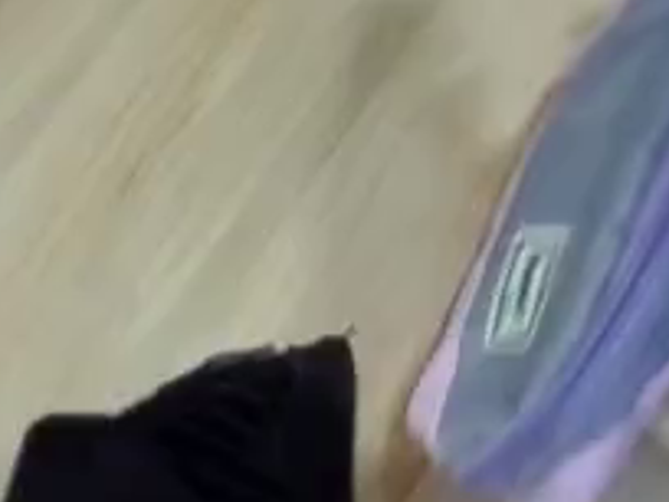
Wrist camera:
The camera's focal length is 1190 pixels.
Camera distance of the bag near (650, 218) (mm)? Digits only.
348
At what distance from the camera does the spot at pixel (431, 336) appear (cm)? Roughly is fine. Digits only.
42
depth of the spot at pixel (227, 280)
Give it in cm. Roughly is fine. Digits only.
42
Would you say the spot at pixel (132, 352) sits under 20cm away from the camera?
Nope
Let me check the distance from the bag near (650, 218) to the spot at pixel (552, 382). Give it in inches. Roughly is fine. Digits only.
2
